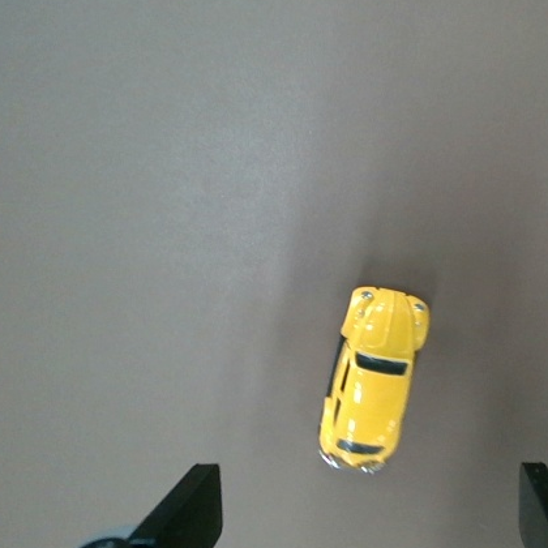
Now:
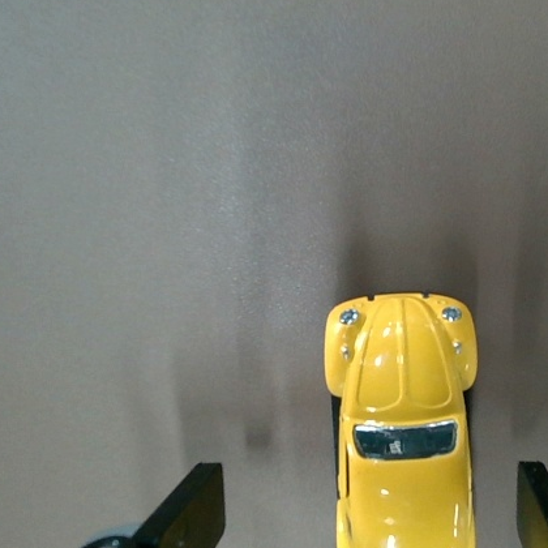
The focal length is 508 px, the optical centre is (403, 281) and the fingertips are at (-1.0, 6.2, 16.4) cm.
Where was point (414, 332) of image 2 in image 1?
[397, 312]
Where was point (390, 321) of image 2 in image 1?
[386, 303]
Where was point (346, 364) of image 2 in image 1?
[358, 319]
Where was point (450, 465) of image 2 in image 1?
[400, 381]
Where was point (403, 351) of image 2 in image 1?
[390, 321]
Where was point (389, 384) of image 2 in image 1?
[378, 336]
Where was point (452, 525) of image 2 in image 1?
[392, 414]
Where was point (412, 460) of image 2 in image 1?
[381, 374]
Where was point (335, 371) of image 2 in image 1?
[350, 322]
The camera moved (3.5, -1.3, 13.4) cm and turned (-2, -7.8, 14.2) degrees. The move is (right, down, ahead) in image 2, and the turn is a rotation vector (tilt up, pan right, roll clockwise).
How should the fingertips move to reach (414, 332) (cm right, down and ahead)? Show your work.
Match in image 1: (397, 312)
Lens distortion: small
With the camera's turn undone = (397, 312) rotated by (2, 7.8, -14.2) degrees = (471, 287)
Shift in x = 471 - 414 = 57 px
Pixels from centre = 471 - 403 = 68 px
Depth = (focal length * move right - pixels from centre * move ahead) / shift = (508 * 3.5 - 68 * 13.4) / 57 = (1778 - 911.2) / 57 = 866.8 / 57 = 15.2 cm
Right of the camera = (x - centre x) * depth / focal length = (414 - 403) * 15.2 / 508 = 0.3 cm
Down from the camera = (y - centre y) * depth / focal length = (332 - 281) * 15.2 / 508 = 1.5 cm
Offset = (right, down, depth) - fingertips = (0.3, 1.5, 15.2) - (-1.0, 6.2, 16.4) = (1.3, -4.7, -1.2) cm
Between the fingers? no
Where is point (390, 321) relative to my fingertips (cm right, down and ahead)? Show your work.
Match in image 1: (386, 303)
Lens distortion: small
With the camera's turn undone = (386, 303) rotated by (2, 7.8, -14.2) degrees = (458, 280)
Shift in x = 458 - 390 = 68 px
Pixels from centre = 458 - 403 = 55 px
Depth = (focal length * move right - pixels from centre * move ahead) / shift = (508 * 3.5 - 55 * 13.4) / 68 = (1778 - 737) / 68 = 1041 / 68 = 15.3 cm
Right of the camera = (x - centre x) * depth / focal length = (390 - 403) * 15.3 / 508 = -0.4 cm
Down from the camera = (y - centre y) * depth / focal length = (321 - 281) * 15.3 / 508 = 1.2 cm
Offset = (right, down, depth) - fingertips = (-0.4, 1.2, 15.3) - (-1.0, 6.2, 16.4) = (0.6, -5.0, -1.1) cm
Between the fingers? no
